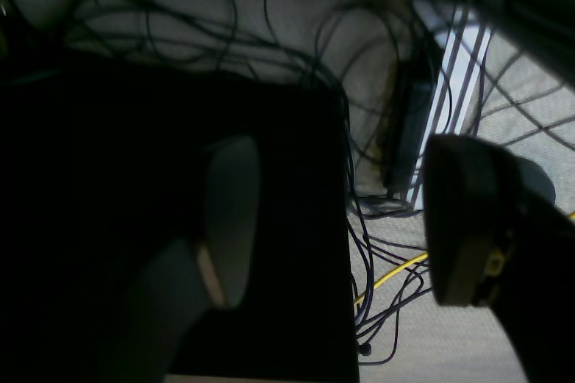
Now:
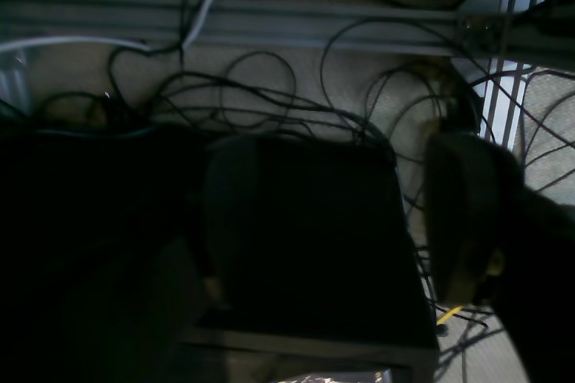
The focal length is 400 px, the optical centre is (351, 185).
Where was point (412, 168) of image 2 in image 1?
[364, 115]
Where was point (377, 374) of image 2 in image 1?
out of view
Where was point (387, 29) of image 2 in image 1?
out of view
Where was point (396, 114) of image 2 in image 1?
[351, 55]
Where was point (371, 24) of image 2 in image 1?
out of view
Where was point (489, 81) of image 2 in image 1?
[451, 32]
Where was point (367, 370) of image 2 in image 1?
out of view
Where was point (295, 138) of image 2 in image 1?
[238, 81]
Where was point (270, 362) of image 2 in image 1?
out of view
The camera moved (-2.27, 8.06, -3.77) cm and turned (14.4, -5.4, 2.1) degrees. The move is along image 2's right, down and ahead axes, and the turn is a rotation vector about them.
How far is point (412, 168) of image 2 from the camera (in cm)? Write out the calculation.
Same point in image 1: (364, 115)
Lens distortion: small
Without the rotation = (364, 115) rotated by (-14.4, 5.4, -2.1) degrees = (401, 215)
Shift in y = 215 - 168 = 47 px
Pixels from centre = 215 - 185 = 30 px
Depth = (focal length * move down - pixels from centre * move ahead) / shift = (400 * 8.06 - 30 * (-3.77)) / 47 = (3224 - (-113.1)) / 47 = 3337.1 / 47 = 71.0 cm
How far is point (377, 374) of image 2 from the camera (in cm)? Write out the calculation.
Same point in image 1: out of view, so can't triangulate
Depth ~ 25.5 cm
